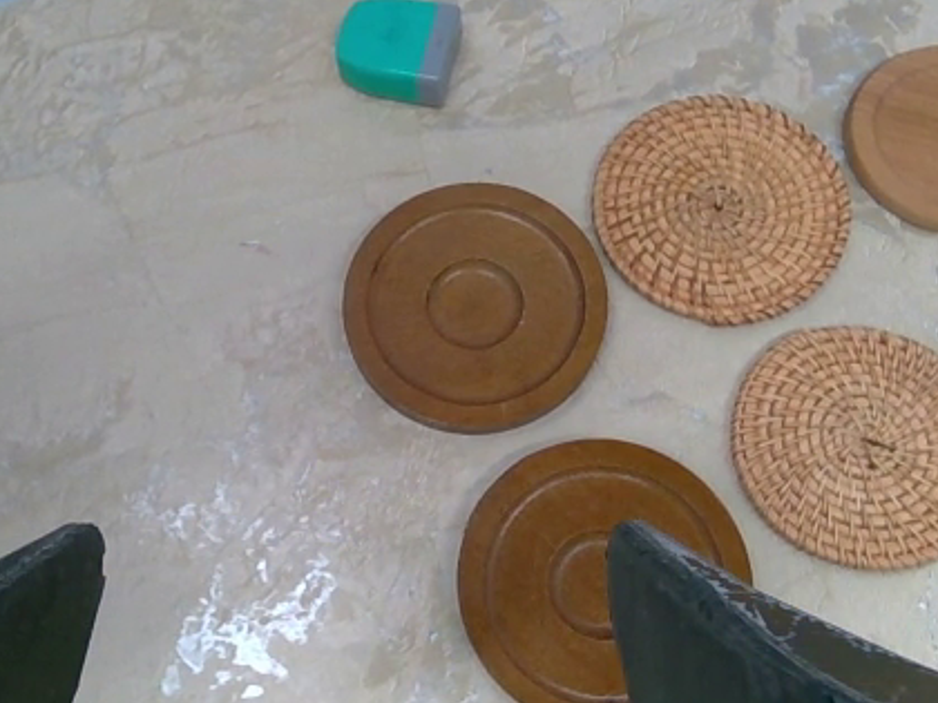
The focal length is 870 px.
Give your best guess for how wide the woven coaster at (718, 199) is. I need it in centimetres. 10.7
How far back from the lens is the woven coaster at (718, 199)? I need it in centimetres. 37.1
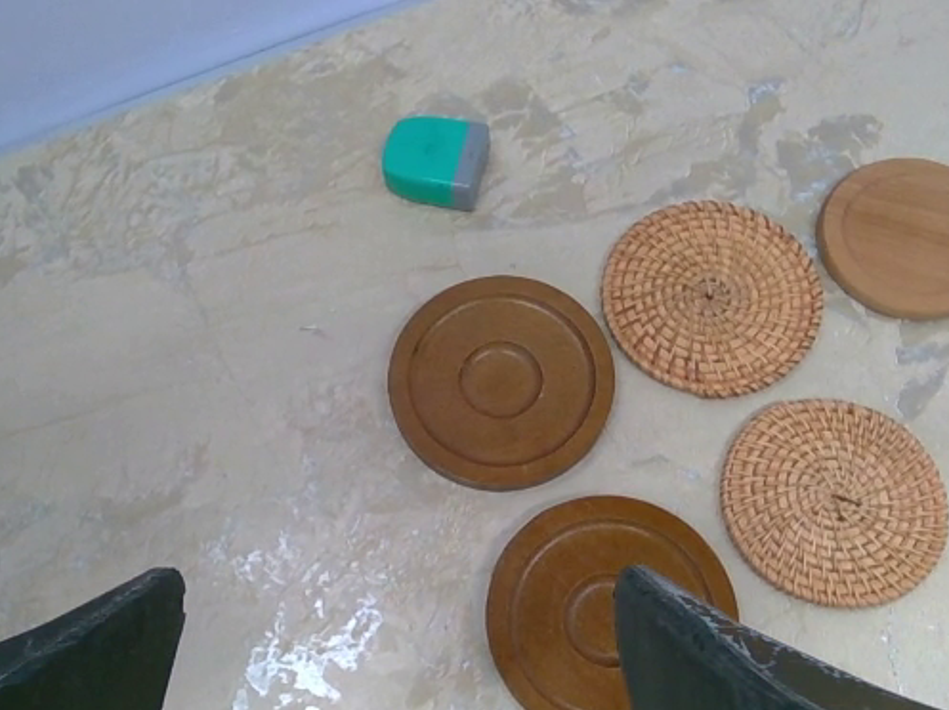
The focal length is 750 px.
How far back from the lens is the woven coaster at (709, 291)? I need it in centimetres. 37.0
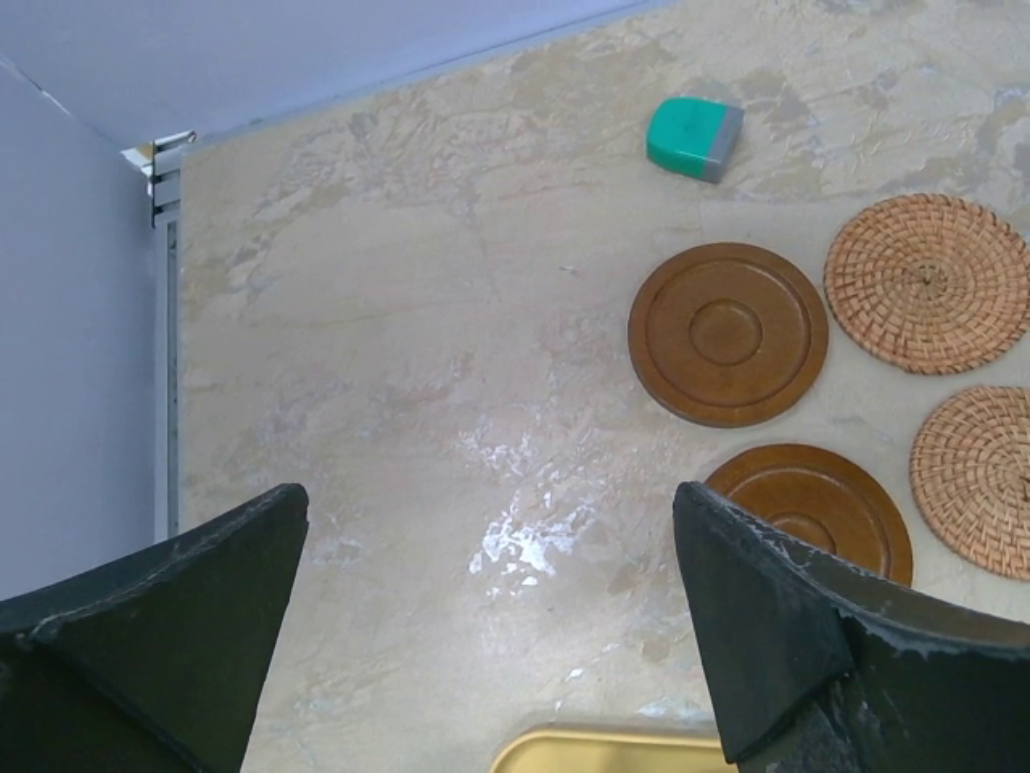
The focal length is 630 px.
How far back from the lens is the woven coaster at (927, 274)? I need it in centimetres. 34.5
